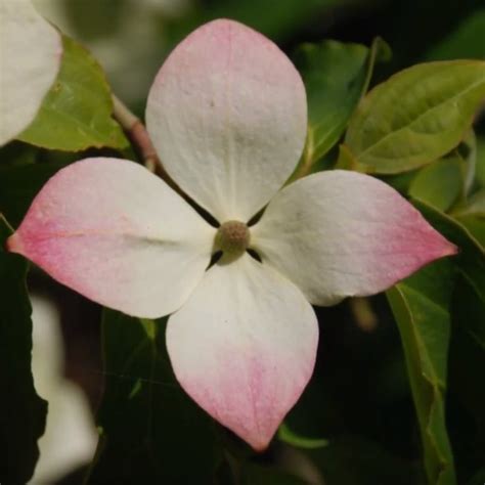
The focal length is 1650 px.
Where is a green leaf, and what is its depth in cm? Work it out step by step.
Pixel: (334, 88)
Endpoints: (306, 171), (349, 43)
Apparent span = sqrt((349 - 306)**2 + (171 - 43)**2) = 135 px
Real span ~ 3.2 cm
Distance from the camera = focal length * real span / apparent span = 1650 * 3.2 / 135 = 39.1 cm
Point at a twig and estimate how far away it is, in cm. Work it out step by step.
Pixel: (141, 141)
Endpoints: (112, 96), (182, 194)
Apparent span = sqrt((182 - 112)**2 + (194 - 96)**2) = 120 px
Real span ~ 2.7 cm
Distance from the camera = focal length * real span / apparent span = 1650 * 2.7 / 120 = 37.1 cm
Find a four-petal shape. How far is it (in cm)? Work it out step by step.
Pixel: (232, 180)
Endpoints: (149, 94), (312, 370)
Apparent span = sqrt((312 - 149)**2 + (370 - 94)**2) = 321 px
Real span ~ 6.4 cm
Distance from the camera = focal length * real span / apparent span = 1650 * 6.4 / 321 = 32.9 cm
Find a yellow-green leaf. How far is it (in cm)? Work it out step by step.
Pixel: (76, 107)
Endpoints: (71, 150), (84, 49)
Apparent span = sqrt((84 - 71)**2 + (150 - 49)**2) = 102 px
Real span ~ 2.2 cm
Distance from the camera = focal length * real span / apparent span = 1650 * 2.2 / 102 = 35.6 cm
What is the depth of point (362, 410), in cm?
42.8
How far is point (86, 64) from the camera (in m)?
0.362
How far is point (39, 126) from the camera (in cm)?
35.5
